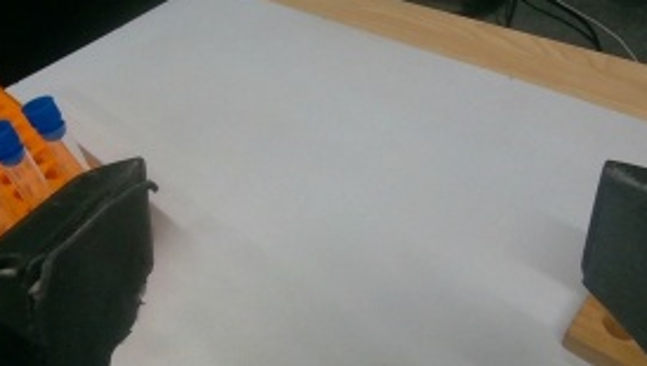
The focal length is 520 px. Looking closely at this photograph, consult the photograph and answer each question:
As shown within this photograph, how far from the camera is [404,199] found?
13.01 inches

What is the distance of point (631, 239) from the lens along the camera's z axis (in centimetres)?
8.0

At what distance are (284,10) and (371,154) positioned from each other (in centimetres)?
24.9

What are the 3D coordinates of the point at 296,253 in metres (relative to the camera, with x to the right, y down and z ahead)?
(-0.016, 0.042, 0.312)

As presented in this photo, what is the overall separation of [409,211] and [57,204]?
26.5 cm

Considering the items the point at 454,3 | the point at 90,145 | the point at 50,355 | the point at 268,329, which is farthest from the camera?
the point at 454,3

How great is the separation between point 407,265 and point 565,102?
184 mm

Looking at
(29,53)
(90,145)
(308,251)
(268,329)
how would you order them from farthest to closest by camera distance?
(29,53)
(90,145)
(308,251)
(268,329)

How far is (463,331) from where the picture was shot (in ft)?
0.865

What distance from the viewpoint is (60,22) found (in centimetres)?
104.0

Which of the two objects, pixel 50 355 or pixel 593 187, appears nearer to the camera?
pixel 50 355

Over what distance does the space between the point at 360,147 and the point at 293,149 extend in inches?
1.91

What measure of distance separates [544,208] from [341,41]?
0.826ft

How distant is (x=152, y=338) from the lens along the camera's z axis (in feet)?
0.936

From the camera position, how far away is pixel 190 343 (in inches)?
11.02

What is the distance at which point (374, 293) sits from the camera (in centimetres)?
28.6

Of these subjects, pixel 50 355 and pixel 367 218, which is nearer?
pixel 50 355

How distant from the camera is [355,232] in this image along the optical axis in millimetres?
317

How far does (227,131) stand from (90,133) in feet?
0.405

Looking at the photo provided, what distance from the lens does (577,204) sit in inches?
12.15

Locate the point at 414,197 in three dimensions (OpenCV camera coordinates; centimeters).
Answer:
(5.8, 0.9, 33.0)

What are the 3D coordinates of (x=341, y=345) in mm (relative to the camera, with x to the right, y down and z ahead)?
(9, 83, 267)

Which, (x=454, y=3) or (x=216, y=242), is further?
(x=454, y=3)
